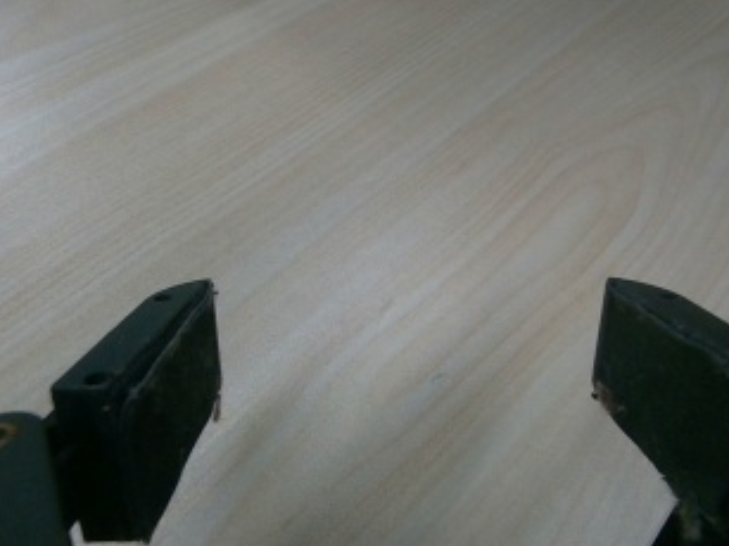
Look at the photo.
How far from the surface at (5, 290) is the surface at (229, 276) in mm?
=> Roughly 58 mm.
From this vantage point, how far off is the surface at (276, 473) in mm?
=> Roughly 118 mm.
Along the viewing direction, how far away is the surface at (5, 290) in mm?
=> Roughly 136 mm.
